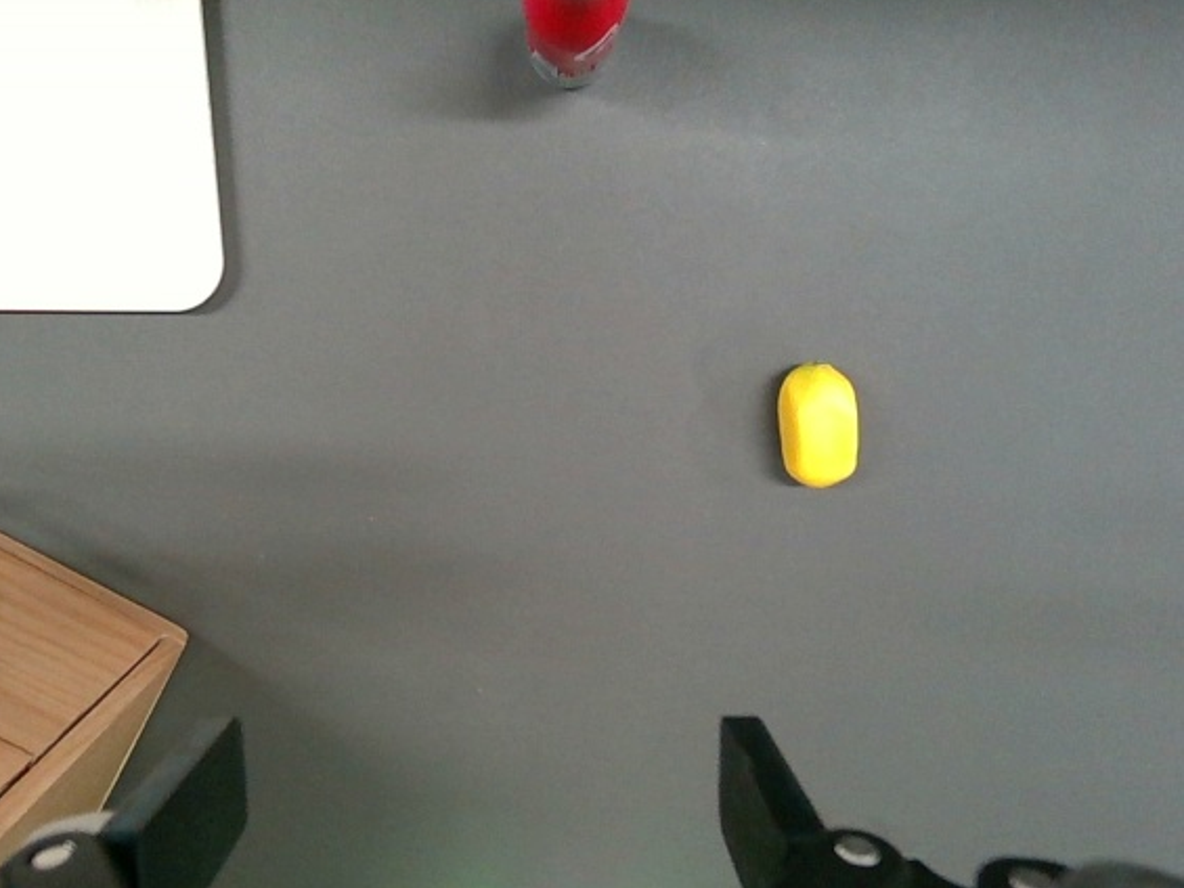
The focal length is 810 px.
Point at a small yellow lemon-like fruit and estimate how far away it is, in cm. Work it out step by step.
Pixel: (818, 403)
Edge pixels: (818, 365), (818, 486)
Size in the image = 486 - 365 = 121 px
Real size ≈ 7.9 cm
Distance = focal length · real size / size in the image = 810 · 7.9 / 121 = 52.9 cm
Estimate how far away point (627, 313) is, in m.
0.535
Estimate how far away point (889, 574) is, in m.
0.581
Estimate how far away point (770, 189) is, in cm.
51.2
